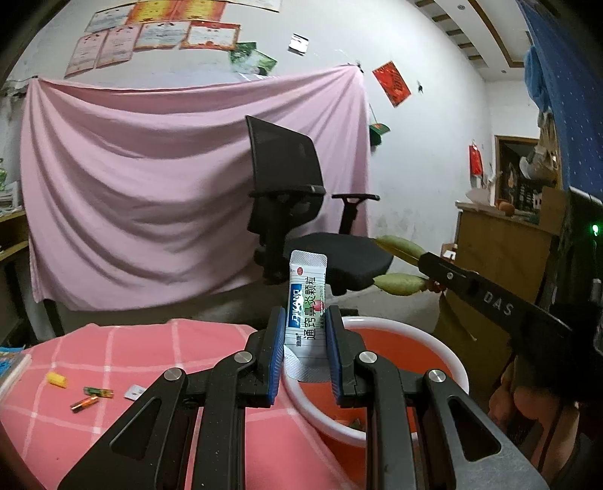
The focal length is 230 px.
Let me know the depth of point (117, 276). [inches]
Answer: 28.7 in
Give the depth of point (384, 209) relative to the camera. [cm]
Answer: 147.5 cm
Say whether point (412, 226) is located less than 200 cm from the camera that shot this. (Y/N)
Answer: Y
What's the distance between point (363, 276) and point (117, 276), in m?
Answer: 0.943 m
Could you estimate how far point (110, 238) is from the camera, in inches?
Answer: 27.2 in
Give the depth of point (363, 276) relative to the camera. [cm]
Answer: 59.8 cm
